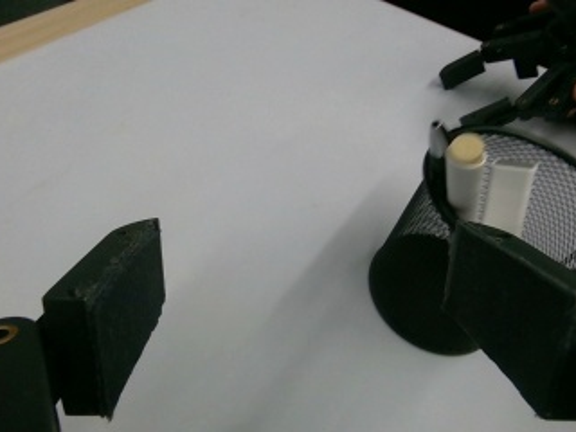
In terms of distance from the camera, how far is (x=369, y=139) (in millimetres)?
343

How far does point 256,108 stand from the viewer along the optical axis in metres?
0.35

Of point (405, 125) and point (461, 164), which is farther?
point (405, 125)

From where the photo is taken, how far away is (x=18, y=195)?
261 mm

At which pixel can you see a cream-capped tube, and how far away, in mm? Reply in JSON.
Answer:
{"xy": [467, 170], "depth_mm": 144}

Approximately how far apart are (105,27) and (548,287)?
18.05 inches

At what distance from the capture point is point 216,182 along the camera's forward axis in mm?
290

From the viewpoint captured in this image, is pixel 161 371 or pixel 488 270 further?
pixel 161 371

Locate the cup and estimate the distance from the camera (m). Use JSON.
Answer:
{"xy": [420, 288], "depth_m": 0.220}

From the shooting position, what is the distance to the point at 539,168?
20.7cm

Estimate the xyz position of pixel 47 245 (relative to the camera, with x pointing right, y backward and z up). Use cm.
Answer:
(-15.3, -24.0, -1.9)

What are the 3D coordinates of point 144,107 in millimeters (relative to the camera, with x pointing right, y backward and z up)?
(-124, -333, 94)

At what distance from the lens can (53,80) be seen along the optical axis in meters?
0.34

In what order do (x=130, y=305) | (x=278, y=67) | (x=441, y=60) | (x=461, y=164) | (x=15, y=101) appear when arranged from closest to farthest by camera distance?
(x=130, y=305) < (x=461, y=164) < (x=15, y=101) < (x=278, y=67) < (x=441, y=60)

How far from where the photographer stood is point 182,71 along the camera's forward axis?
0.37 meters

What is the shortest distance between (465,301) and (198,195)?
0.22 m

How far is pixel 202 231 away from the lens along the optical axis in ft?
0.86

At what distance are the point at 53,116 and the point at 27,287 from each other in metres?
0.16

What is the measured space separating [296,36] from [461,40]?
0.20 meters
